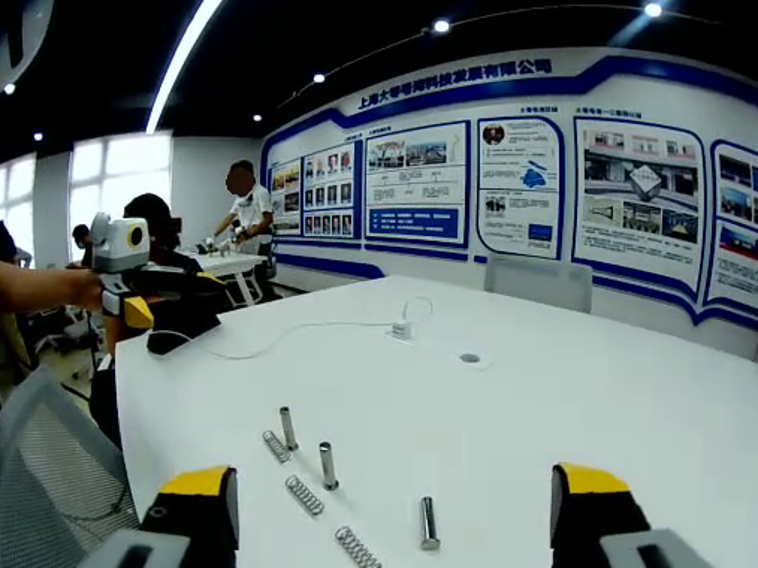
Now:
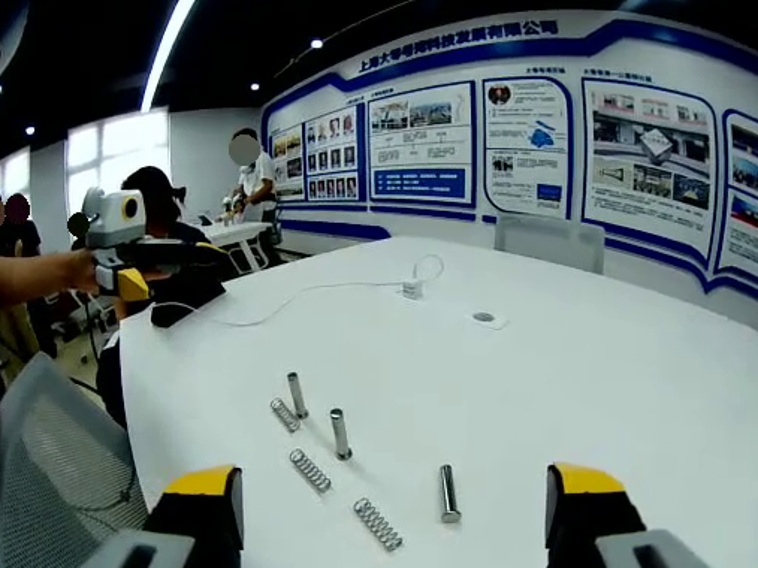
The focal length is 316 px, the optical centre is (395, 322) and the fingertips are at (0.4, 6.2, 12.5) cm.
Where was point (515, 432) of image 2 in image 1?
[496, 465]
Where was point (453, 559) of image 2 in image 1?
out of view
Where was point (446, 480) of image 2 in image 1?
[426, 510]
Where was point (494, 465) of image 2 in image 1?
[474, 496]
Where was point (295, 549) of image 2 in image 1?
out of view
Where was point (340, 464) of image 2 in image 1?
[326, 493]
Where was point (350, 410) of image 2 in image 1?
[338, 444]
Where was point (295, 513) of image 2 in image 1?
[282, 536]
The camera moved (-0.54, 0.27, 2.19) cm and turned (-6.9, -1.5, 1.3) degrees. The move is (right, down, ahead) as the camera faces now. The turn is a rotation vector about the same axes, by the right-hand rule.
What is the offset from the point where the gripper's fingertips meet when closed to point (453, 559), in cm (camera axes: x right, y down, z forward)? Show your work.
Match in image 1: out of view, so can't triangulate
Depth by eye ≈ 18.8 cm
Right of the camera ≈ 4.4 cm
Down from the camera ≈ 18.2 cm
Offset = (right, down, depth) − fingertips = (4.4, 18.2, 18.8) − (0.4, 6.2, 12.5) = (4.0, 12.0, 6.3) cm
Between the fingers? no
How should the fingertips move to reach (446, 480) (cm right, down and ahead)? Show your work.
Match in image 1: (426, 510)
Lens distortion: too large to triangulate
Depth by eye ≈ 25.5 cm
Right of the camera ≈ 4.6 cm
Down from the camera ≈ 14.2 cm
Offset = (right, down, depth) − fingertips = (4.6, 14.2, 25.5) − (0.4, 6.2, 12.5) = (4.2, 8.0, 13.0) cm
Between the fingers? no
